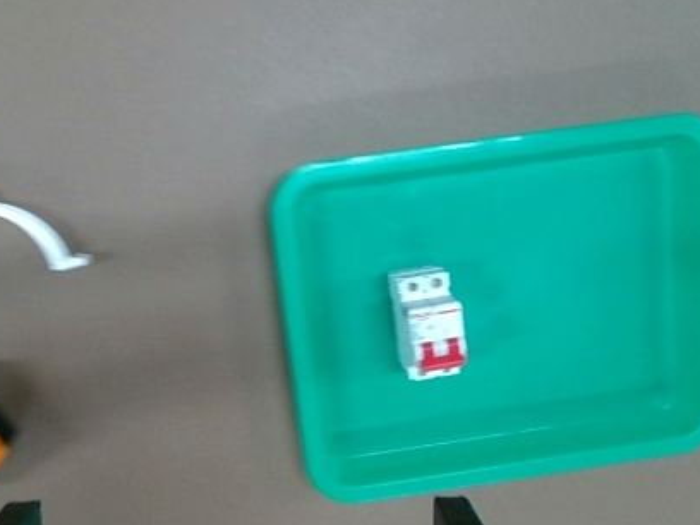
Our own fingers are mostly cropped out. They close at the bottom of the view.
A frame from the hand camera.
alignment offset from the gripper's centerline to the green tray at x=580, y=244 (m):
right: 0.244 / up: 0.038
forward distance from fingertips along the gripper's pointing direction to the green tray (m):
0.349
